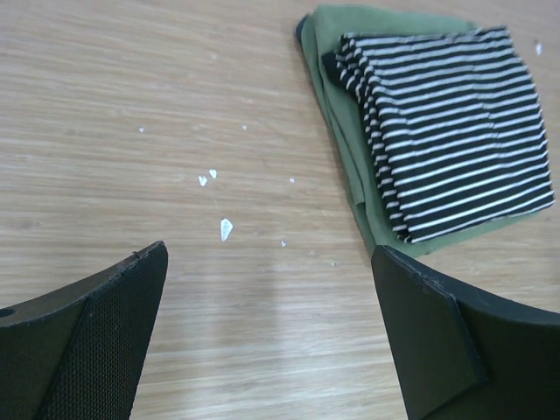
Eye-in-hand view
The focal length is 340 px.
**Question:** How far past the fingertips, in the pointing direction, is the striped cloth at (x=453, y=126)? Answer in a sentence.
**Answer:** Projected onto the approach axis, the distance from the fingertips to the striped cloth at (x=453, y=126) comes to 0.159 metres.

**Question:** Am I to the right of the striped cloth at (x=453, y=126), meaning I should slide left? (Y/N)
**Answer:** N

